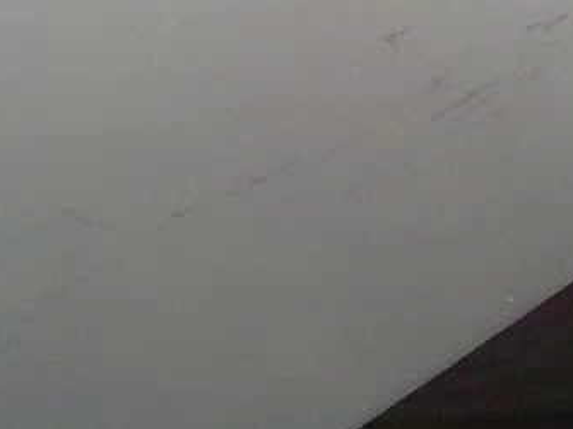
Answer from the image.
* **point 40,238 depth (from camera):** 367 mm.
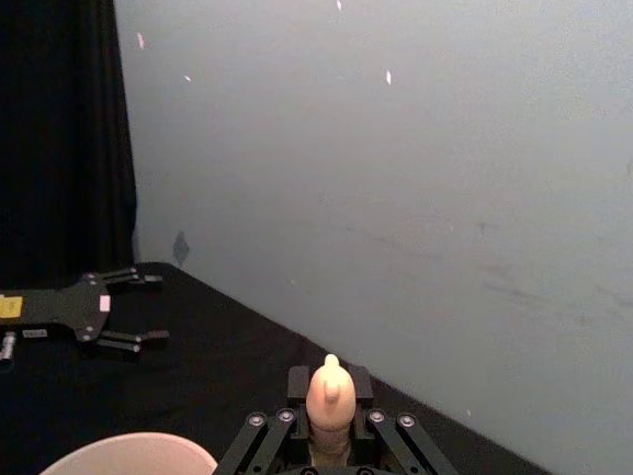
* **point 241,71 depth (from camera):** 649 mm.
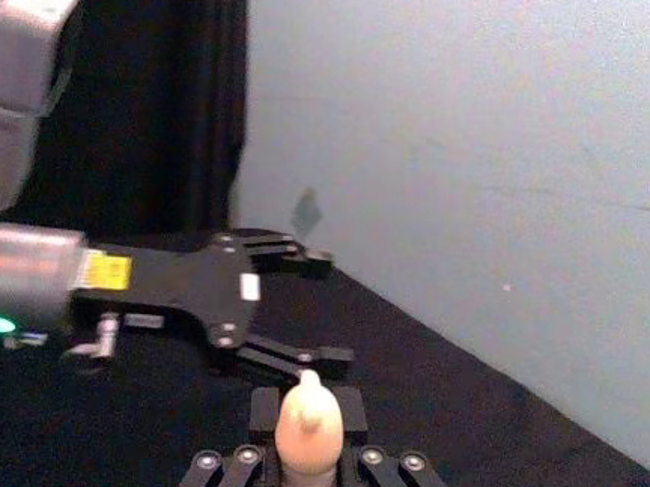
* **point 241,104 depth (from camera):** 923 mm.
